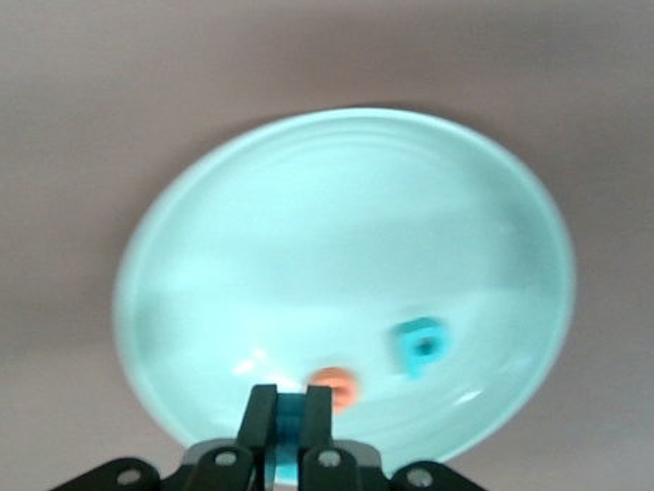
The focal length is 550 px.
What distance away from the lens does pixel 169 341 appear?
256 millimetres

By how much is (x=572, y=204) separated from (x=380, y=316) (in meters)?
0.105

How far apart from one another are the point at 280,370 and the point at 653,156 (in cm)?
20.3

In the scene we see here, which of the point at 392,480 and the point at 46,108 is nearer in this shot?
the point at 392,480

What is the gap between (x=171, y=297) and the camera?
0.816 ft

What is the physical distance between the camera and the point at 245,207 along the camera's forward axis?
23.7 centimetres

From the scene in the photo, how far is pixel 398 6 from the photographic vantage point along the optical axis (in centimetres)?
20.8

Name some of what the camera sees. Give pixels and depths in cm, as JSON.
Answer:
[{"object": "green plate", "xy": [341, 205], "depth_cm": 24.1}, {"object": "small teal letter", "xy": [290, 423], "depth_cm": 14.7}]

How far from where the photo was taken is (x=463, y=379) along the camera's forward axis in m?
0.284

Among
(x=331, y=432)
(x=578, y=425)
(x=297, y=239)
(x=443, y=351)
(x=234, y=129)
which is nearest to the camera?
(x=331, y=432)

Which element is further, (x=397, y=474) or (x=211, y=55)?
(x=211, y=55)

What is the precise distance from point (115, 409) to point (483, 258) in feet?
0.665

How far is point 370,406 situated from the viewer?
29.2 centimetres

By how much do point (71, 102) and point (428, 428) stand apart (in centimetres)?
23.0

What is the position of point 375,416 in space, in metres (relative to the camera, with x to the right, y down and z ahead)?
(0.026, 0.090, 0.294)

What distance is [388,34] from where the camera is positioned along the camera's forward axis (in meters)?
0.213

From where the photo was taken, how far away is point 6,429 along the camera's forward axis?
0.290 meters

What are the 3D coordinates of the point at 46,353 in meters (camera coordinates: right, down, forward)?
(-0.137, 0.053, 0.270)
